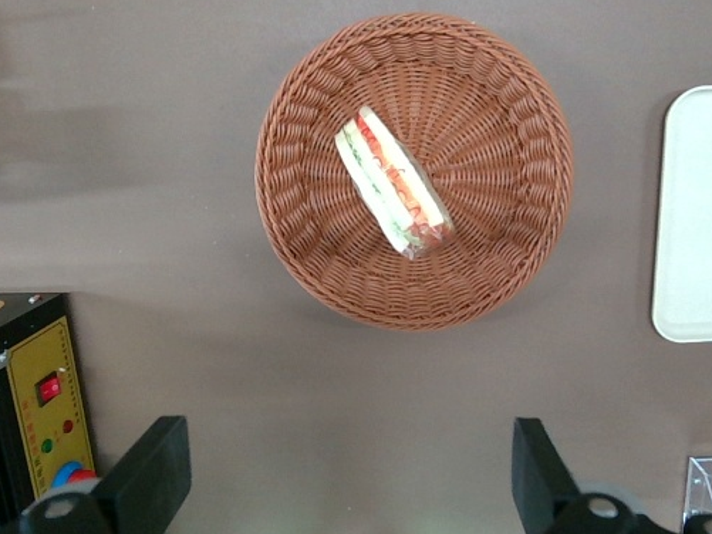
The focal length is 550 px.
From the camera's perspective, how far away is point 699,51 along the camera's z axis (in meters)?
0.50

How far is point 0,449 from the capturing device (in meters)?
0.54

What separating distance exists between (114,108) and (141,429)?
367mm

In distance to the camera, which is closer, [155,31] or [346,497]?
[155,31]

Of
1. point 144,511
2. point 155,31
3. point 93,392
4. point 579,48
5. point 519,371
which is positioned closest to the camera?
point 144,511

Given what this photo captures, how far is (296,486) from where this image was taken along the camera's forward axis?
26.61 inches

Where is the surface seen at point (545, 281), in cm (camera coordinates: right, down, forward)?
(20.2, 1.6, 57.7)

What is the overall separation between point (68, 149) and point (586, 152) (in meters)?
0.53

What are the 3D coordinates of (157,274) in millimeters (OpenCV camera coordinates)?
(-216, 8, 617)

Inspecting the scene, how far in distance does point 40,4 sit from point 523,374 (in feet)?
2.05

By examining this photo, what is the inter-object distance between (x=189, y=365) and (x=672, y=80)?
593 mm

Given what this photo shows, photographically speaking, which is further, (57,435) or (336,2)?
(57,435)

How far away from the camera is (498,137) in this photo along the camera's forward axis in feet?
1.74

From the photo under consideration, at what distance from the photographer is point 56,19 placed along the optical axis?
55.4 cm

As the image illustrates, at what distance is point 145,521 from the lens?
12.8 centimetres

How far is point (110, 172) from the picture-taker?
591 millimetres

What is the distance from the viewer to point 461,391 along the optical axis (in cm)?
62.1

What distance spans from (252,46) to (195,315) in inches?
11.57

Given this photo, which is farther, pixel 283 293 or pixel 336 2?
pixel 283 293

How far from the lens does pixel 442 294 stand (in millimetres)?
562

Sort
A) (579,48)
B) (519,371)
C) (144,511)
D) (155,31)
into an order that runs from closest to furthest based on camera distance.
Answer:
(144,511), (579,48), (155,31), (519,371)

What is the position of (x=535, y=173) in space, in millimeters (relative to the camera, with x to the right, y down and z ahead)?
(174, -90, 520)

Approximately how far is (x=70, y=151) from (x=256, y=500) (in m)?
0.45
